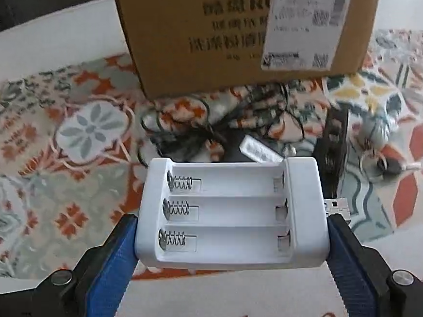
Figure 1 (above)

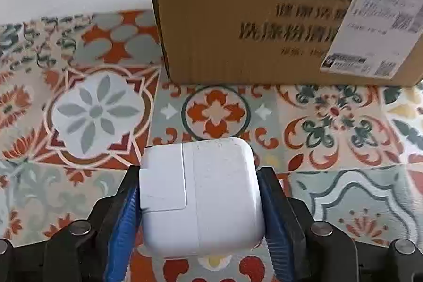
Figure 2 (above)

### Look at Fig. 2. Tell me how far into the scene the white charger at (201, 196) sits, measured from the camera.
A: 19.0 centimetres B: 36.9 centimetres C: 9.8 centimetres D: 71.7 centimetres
C

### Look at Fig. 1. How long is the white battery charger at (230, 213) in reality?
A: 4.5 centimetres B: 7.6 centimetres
B

